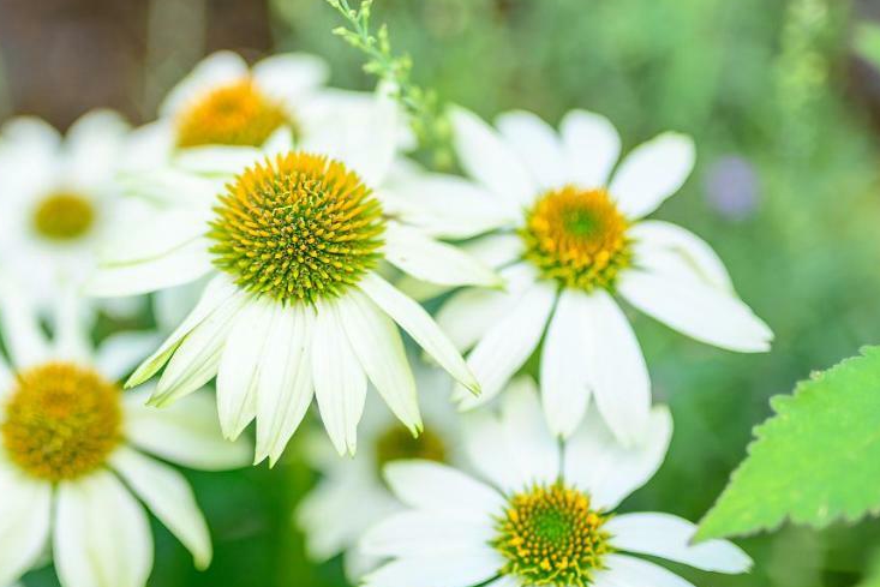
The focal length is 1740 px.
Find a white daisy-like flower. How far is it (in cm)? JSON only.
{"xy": [303, 280], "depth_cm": 39.1}
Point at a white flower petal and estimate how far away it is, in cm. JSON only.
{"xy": [282, 382], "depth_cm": 38.0}
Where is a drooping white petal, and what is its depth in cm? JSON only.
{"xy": [616, 367], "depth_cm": 40.2}
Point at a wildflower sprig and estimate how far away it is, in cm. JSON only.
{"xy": [381, 53], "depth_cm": 39.9}
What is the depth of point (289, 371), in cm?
38.3
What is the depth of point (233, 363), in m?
0.381
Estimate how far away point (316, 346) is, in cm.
38.5
